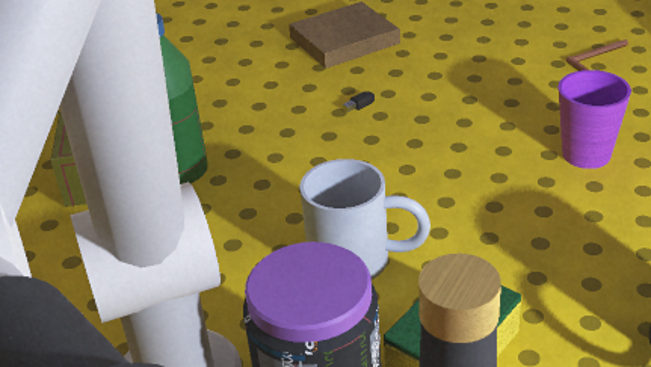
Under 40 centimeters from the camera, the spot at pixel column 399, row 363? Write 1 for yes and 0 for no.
0
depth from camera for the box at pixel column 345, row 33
In camera coordinates, the box at pixel column 345, row 33 has a depth of 108.4 centimeters.
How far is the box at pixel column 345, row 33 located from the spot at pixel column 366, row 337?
The estimated distance from the spot at pixel column 366, row 337 to the box at pixel column 345, row 33 is 55.5 centimeters.
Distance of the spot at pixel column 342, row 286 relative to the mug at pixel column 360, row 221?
distance from the mug at pixel column 360, row 221 to the spot at pixel column 342, row 286 is roughly 14.5 centimeters
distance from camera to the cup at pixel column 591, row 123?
In camera coordinates, the cup at pixel column 591, row 123 has a depth of 84.2 centimeters.
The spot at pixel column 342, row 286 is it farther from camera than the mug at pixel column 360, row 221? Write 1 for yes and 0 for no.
0
